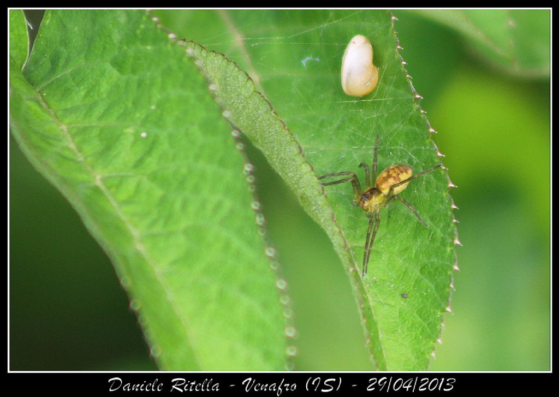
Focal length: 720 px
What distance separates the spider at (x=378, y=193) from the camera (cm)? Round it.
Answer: Estimated at 6cm.
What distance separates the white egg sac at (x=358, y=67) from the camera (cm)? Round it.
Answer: Estimated at 6cm.
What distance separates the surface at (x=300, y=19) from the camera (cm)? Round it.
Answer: Estimated at 6cm.
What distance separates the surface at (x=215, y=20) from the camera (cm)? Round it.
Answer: Estimated at 6cm.
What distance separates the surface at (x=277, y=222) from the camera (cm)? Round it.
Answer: Estimated at 7cm.
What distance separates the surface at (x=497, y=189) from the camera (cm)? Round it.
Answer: Estimated at 8cm.
